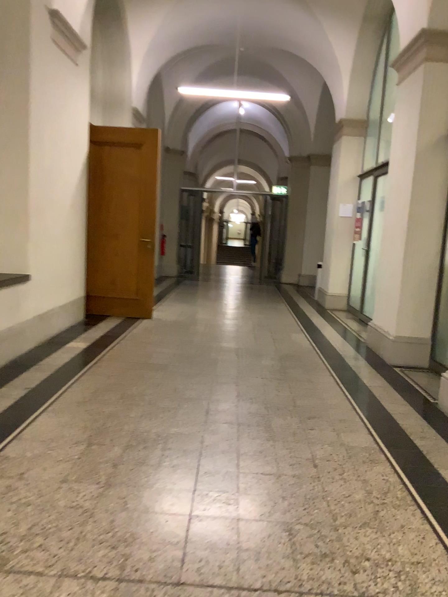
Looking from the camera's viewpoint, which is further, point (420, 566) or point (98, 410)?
point (98, 410)

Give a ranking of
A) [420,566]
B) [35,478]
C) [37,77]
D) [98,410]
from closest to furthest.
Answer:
[420,566] → [35,478] → [98,410] → [37,77]

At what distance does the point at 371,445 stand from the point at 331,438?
22cm

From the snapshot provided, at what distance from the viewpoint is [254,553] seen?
5.99 ft

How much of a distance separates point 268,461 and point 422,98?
376cm

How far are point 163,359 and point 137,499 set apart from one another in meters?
2.22

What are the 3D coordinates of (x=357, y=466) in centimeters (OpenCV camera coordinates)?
(69, 90, 256)

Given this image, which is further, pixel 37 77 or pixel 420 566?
pixel 37 77

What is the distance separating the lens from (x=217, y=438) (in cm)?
280

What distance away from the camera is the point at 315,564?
1.78 metres

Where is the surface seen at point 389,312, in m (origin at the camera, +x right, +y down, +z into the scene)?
(1.62, 0.20, 4.83)

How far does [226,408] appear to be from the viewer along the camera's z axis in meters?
3.27

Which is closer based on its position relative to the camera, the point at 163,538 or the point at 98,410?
the point at 163,538

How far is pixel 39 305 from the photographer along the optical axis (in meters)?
4.53

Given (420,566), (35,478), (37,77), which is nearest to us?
(420,566)

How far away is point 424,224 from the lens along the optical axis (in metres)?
4.66

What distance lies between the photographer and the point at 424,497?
2291mm

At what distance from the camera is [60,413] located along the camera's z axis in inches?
119

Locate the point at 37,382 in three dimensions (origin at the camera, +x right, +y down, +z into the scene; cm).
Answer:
(-133, 65, 355)

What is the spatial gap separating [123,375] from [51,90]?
2664 mm

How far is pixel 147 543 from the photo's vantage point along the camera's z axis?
1840 mm

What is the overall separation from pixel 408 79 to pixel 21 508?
4695mm

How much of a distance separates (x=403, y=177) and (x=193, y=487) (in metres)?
3.70
